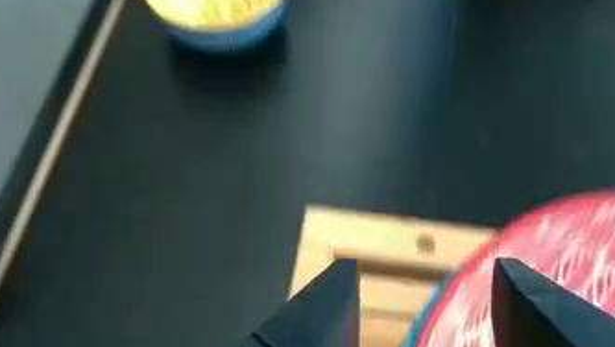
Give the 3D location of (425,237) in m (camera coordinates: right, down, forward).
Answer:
(0.055, 0.029, 0.271)

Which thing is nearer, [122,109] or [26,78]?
[122,109]

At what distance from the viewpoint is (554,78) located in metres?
0.510

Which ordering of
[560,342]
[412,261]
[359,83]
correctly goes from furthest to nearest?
[359,83] > [412,261] > [560,342]

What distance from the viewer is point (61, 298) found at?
431mm

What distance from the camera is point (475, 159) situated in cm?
47.3

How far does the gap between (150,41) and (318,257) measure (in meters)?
0.341

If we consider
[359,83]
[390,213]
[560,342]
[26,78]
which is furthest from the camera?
[26,78]

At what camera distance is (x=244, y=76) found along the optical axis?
0.519 m

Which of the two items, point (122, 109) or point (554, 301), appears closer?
point (554, 301)

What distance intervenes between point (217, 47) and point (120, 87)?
8.6 cm

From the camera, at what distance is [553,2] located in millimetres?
553

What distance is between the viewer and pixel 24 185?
47.5 centimetres

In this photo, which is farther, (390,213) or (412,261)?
(390,213)

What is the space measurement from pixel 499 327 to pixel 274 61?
17.78 inches

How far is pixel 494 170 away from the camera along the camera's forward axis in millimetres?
467

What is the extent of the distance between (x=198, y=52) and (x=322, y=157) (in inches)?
5.84

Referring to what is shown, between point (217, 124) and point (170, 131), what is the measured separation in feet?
0.118

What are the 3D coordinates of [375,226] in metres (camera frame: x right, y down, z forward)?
(0.032, 0.024, 0.273)

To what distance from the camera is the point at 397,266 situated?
264 millimetres

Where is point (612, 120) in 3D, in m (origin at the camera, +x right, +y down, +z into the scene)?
(0.262, -0.046, 0.487)

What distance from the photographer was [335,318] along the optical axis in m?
0.080

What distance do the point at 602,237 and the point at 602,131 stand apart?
1.233 feet
